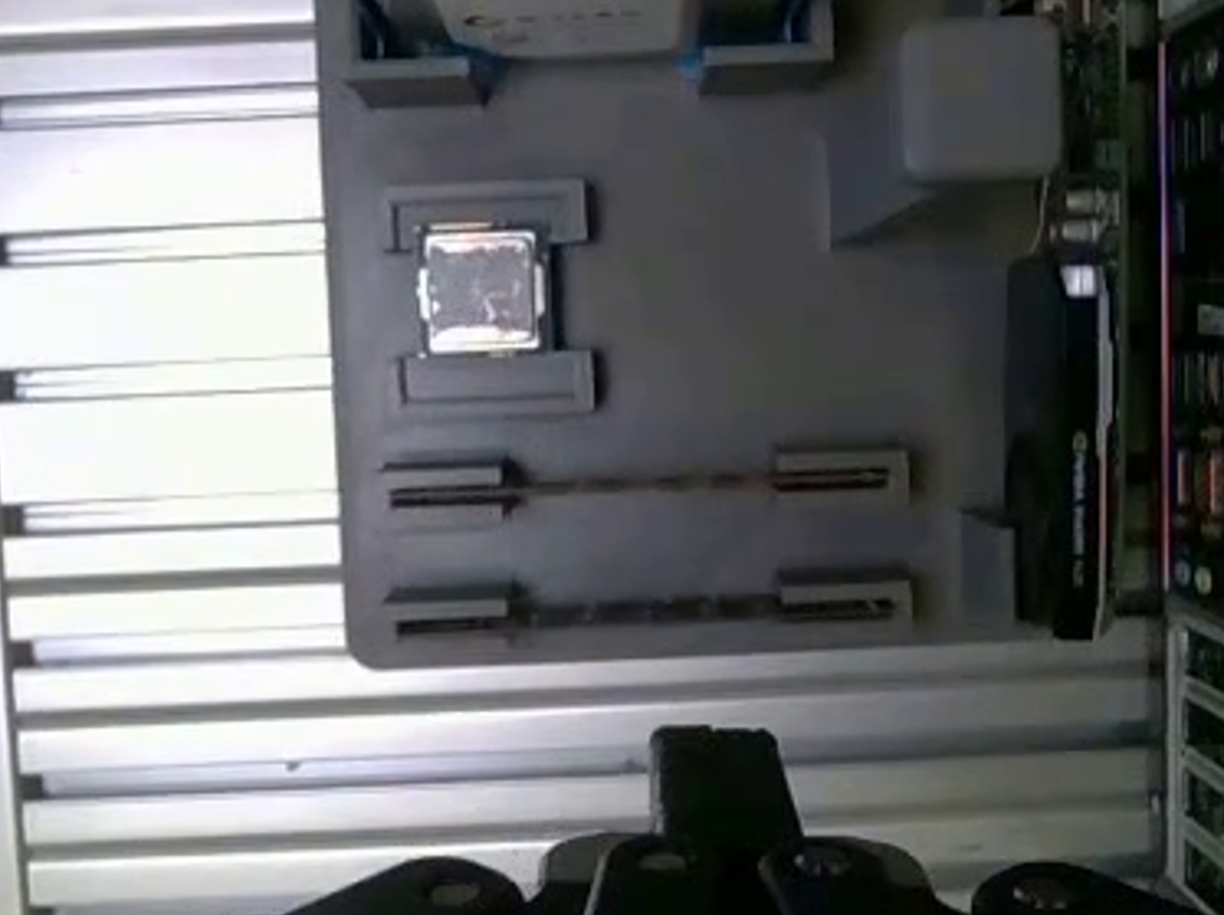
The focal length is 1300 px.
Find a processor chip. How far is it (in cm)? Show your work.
Position in the image: (484, 277)
Edge pixels: (418, 290), (543, 290)
Span in pixels = 543 - 418 = 125 px
Real span ~ 3.4 cm
Distance = focal length * real span / span in pixels = 1300 * 3.4 / 125 = 35.4 cm
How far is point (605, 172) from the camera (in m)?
0.37
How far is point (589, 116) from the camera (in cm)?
36.5
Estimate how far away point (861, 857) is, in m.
0.12
